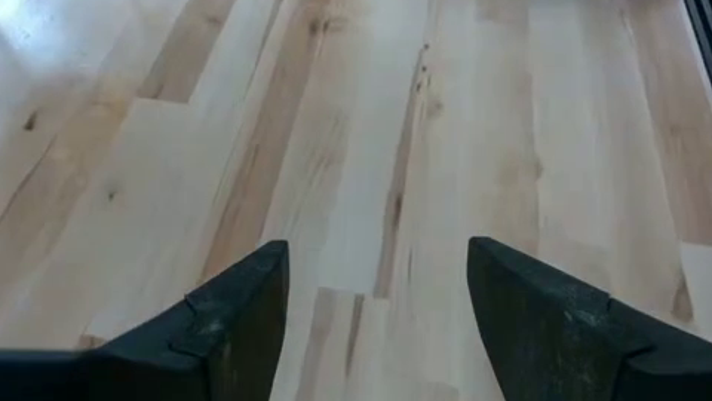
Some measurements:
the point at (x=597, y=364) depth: 0.06 meters
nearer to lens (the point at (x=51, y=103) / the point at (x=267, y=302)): the point at (x=267, y=302)
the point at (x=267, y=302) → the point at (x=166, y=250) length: 0.25 meters
